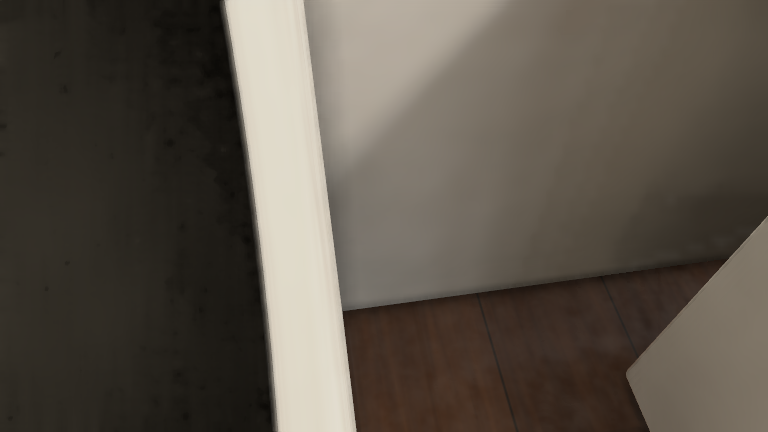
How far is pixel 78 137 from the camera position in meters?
0.188

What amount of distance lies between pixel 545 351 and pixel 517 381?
89mm

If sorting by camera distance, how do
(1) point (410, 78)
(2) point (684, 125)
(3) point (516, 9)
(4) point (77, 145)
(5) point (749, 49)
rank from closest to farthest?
(4) point (77, 145) < (3) point (516, 9) < (1) point (410, 78) < (5) point (749, 49) < (2) point (684, 125)

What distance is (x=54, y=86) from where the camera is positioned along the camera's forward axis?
17.6 cm

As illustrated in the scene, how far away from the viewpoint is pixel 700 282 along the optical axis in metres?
1.196

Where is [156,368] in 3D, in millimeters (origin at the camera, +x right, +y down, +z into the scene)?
(-98, 66, 237)

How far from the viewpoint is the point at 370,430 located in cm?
100.4

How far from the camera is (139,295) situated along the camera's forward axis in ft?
0.746

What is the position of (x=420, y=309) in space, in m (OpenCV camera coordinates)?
(0.077, 0.196, 1.155)

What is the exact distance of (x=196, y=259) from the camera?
327 mm

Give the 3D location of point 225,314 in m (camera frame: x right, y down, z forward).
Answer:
(-0.112, 0.070, 0.388)

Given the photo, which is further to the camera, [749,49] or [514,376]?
[514,376]

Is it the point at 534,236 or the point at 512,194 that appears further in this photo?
the point at 534,236

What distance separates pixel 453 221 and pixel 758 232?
17.50 inches

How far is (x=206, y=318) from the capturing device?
33.3cm

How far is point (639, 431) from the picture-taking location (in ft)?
3.294

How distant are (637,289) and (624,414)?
0.284 meters

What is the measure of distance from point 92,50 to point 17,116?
0.068 meters

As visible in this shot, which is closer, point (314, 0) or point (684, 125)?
point (314, 0)

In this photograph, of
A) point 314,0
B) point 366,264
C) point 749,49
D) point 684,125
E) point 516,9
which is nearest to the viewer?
point 314,0

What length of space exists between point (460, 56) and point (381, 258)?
44.5cm

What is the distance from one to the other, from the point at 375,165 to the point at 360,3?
0.263 m

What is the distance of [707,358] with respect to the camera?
2.532 ft
